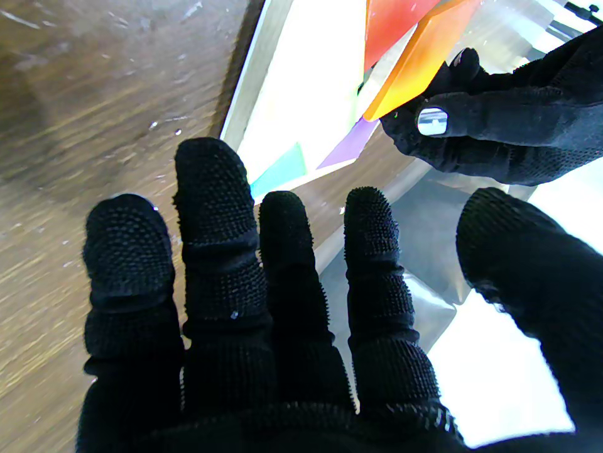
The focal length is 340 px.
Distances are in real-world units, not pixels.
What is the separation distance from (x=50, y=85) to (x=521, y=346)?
0.672 meters

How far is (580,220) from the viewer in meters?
0.765

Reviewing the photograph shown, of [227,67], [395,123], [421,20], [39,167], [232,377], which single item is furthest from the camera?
[395,123]

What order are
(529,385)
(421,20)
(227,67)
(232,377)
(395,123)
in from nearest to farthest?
(232,377) < (227,67) < (421,20) < (395,123) < (529,385)

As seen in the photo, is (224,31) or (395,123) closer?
(224,31)

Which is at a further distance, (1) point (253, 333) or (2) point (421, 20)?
(2) point (421, 20)

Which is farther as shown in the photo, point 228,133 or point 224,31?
point 228,133

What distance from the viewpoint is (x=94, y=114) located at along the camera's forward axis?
0.313 ft

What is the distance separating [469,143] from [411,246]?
14.28 inches

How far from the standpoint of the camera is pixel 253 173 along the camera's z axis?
0.178 metres

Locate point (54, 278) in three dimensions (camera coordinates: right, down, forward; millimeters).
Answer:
(-96, 20, 128)

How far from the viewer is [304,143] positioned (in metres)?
0.199

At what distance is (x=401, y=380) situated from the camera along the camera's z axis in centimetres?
10.1

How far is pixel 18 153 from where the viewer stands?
0.282 ft

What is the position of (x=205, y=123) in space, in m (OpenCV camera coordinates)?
(-0.038, -0.041, 0.135)

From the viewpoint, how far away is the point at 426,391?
10.1cm

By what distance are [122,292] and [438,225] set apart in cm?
60.3

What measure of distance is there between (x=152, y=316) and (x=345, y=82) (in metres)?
0.156

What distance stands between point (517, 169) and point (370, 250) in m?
0.158

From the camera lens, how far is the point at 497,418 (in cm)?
51.1

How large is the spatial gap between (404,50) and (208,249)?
0.192m

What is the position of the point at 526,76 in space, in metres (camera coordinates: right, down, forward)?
(0.145, -0.097, 0.226)

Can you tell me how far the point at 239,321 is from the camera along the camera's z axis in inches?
2.95
